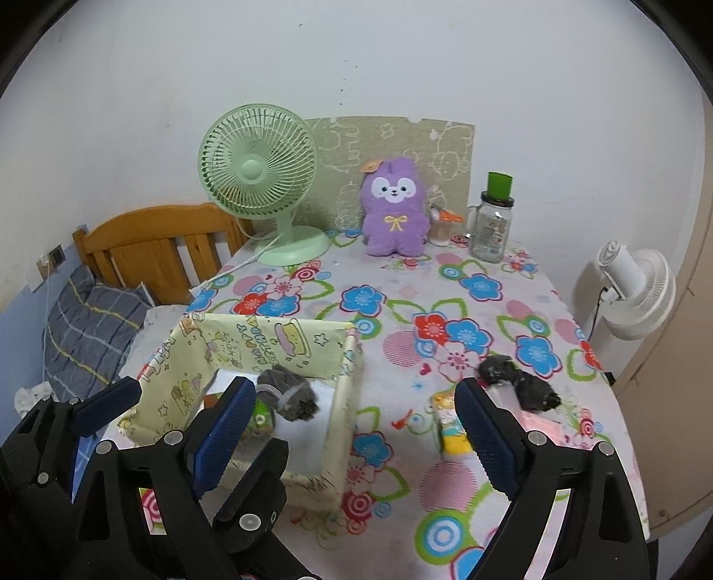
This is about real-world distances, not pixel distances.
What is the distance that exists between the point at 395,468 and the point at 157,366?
0.257m

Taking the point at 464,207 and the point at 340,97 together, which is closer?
the point at 340,97

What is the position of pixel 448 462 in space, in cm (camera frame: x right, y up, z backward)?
(9.5, -15.7, -23.1)

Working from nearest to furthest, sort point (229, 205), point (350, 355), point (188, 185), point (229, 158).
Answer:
point (350, 355)
point (229, 158)
point (229, 205)
point (188, 185)

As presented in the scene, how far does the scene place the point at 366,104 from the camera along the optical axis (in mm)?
488

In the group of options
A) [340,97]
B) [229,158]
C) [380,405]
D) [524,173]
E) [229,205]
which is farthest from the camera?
[524,173]

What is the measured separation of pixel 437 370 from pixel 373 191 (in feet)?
1.258

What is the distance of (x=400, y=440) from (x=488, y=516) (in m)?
0.125

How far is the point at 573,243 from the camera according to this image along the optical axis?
60.2 cm

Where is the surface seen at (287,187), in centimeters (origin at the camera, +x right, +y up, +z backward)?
(-11.4, 20.1, -42.7)

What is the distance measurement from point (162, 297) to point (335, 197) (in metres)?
0.753

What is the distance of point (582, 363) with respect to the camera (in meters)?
0.302

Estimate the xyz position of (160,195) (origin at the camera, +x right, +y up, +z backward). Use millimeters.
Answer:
(-596, 339, -637)

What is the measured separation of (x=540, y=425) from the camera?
0.768 feet

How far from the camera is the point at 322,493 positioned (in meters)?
0.149

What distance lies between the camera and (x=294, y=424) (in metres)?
0.265

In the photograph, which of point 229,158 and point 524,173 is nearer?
point 229,158

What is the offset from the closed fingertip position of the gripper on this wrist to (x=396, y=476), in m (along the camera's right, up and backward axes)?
(0.039, -0.127, -0.095)

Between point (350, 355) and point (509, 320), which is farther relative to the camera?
point (509, 320)

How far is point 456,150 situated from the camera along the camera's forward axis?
0.527 meters

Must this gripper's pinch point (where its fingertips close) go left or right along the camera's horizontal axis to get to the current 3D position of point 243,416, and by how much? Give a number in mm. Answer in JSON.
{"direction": "left", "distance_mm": 46}

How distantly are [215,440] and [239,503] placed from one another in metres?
0.023

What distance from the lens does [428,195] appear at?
1.987ft

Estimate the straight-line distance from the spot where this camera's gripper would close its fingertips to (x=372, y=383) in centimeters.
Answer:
19.6

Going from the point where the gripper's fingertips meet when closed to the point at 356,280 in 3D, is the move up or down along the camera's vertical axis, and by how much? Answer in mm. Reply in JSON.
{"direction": "up", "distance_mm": 81}

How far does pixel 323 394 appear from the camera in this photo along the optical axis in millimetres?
292

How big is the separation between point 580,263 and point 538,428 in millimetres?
694
